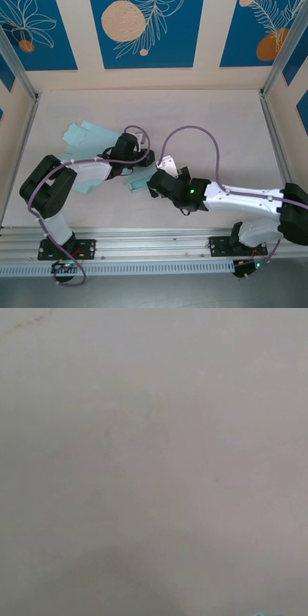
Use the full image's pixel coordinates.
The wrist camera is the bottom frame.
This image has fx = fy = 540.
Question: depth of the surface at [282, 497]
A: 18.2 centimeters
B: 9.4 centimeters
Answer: A

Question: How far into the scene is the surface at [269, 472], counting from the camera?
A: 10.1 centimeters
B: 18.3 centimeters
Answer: B

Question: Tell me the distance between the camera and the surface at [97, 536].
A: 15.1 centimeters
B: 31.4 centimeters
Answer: A

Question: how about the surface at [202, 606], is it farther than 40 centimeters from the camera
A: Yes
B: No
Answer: B

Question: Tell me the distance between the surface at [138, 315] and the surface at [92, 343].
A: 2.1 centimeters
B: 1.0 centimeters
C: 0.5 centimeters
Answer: A

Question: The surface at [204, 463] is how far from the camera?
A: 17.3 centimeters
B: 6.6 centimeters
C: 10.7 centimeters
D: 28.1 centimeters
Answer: A

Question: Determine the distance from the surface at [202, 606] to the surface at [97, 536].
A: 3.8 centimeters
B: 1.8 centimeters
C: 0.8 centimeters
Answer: A

